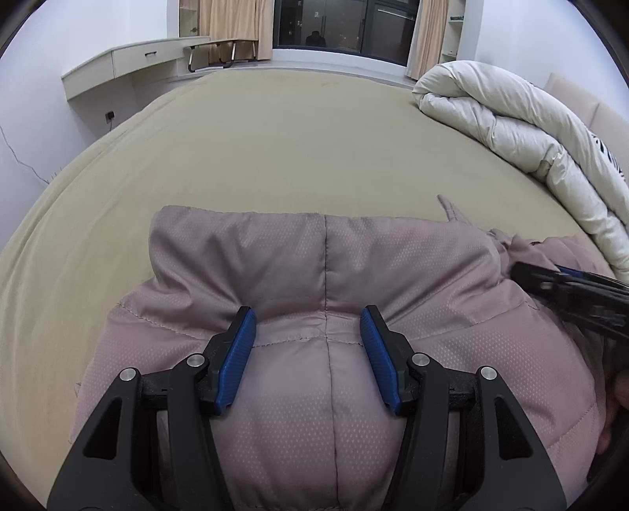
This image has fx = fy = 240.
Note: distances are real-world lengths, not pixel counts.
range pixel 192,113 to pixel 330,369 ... 51.9 centimetres
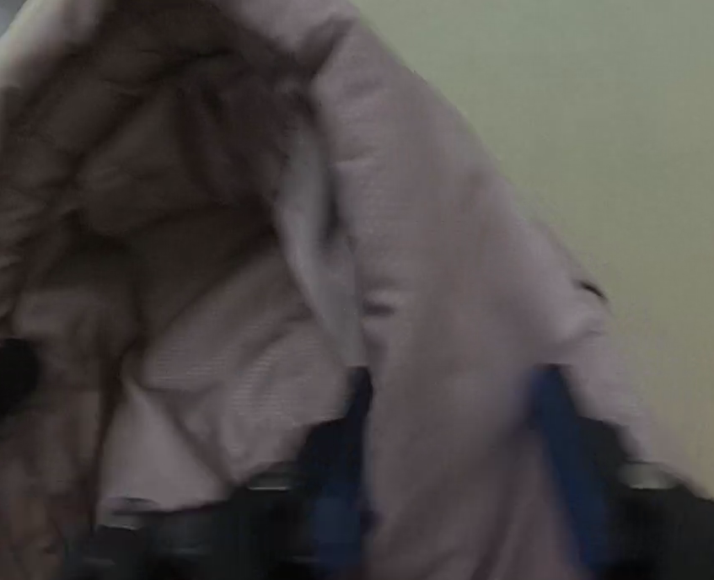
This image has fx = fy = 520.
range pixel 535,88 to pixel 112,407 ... 23.8 centimetres
